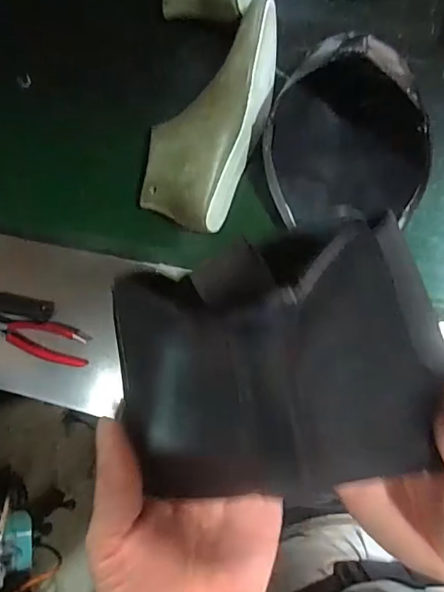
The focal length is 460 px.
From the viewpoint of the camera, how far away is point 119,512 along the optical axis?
20.2cm

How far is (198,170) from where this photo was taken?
56.2cm

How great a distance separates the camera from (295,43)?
23.34 inches

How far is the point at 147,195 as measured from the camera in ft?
2.002

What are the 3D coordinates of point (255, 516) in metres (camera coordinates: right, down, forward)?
(0.017, 0.108, 0.226)

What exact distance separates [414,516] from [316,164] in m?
0.450

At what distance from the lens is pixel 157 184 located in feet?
1.962

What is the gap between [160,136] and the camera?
593 mm

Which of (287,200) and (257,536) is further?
(287,200)

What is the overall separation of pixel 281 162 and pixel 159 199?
0.164 meters

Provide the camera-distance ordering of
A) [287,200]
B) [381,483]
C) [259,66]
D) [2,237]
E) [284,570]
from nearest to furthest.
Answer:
[381,483] → [284,570] → [259,66] → [287,200] → [2,237]

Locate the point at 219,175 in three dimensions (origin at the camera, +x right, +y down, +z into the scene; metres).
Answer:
(-0.003, -0.147, 0.561)

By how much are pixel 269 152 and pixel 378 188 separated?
143 millimetres

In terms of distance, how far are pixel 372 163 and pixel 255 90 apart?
0.546 feet

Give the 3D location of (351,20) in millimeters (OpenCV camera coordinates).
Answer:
(164, -346, 580)

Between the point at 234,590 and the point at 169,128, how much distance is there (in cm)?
51.3

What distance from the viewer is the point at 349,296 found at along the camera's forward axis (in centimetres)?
16.3

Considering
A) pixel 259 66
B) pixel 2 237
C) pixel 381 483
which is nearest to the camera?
pixel 381 483

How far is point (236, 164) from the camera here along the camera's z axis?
577 millimetres

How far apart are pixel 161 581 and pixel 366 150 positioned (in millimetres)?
510

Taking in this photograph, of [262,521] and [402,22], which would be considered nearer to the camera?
[262,521]

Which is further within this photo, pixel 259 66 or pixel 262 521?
pixel 259 66

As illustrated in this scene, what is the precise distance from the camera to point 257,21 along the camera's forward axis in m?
0.519
